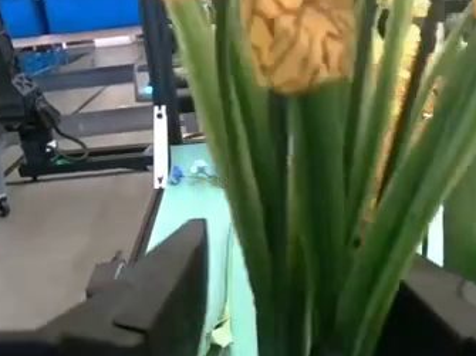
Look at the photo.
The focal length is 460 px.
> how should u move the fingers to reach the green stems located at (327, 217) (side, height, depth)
Reaching the green stems located at (327, 217) means the fingers travel 0.1 inches right, 0.9 inches up and 1.3 inches back.
